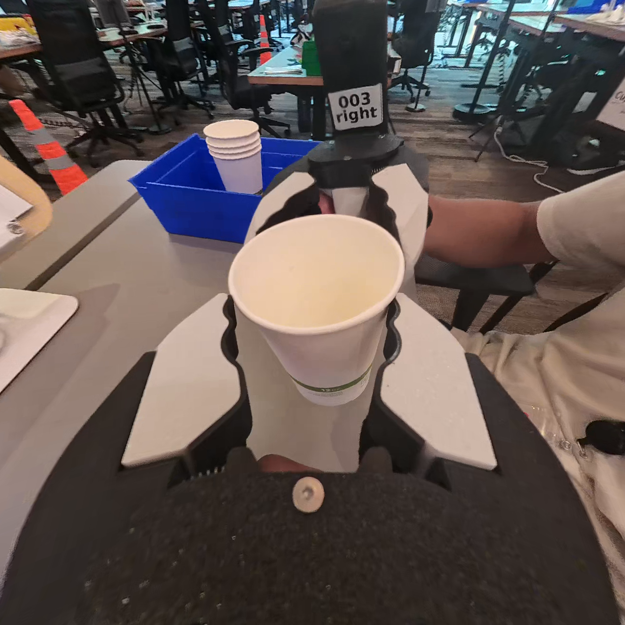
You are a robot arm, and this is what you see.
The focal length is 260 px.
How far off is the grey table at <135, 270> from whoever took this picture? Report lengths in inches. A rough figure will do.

The camera is 17 in from the grey table at <135, 270>.

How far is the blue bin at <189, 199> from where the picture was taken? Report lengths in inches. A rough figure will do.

Estimated at 16 in.

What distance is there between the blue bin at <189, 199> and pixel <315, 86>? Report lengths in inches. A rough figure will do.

Around 58 in, point to point.

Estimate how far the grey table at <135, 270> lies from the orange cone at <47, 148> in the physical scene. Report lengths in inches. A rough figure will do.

It's about 62 in.

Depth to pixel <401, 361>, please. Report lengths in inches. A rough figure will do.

That's 3 in.

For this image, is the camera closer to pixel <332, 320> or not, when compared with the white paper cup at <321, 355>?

no

